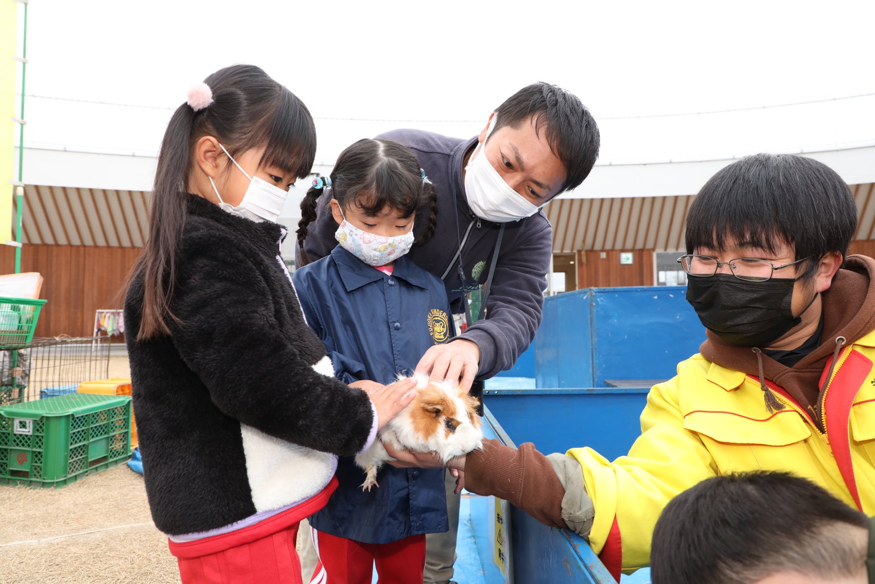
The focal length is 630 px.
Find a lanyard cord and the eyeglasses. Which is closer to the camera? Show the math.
Lanyard cord: at (462, 269), depth ≈ 106.6 cm
Eyeglasses: at (735, 264), depth ≈ 75.5 cm
Compare the depths: 75.5 < 106.6
Answer: eyeglasses
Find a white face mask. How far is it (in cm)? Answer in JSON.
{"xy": [492, 189], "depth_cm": 100.0}
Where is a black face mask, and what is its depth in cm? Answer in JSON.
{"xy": [744, 307], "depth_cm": 74.9}
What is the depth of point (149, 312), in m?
0.627
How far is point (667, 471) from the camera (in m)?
0.713
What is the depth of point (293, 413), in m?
0.636
